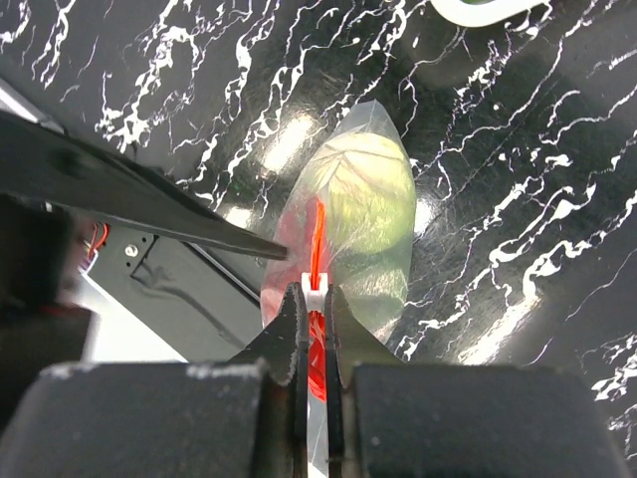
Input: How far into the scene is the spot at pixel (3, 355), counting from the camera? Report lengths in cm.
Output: Around 13.3 cm
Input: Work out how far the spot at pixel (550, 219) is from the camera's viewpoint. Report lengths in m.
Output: Around 0.390 m
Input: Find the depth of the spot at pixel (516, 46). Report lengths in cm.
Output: Around 37.0 cm
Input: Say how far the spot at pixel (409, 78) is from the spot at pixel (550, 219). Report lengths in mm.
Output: Around 202 mm
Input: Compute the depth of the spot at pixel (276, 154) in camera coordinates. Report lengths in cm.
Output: Around 43.1 cm
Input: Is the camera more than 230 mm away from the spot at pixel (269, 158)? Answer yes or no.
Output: Yes
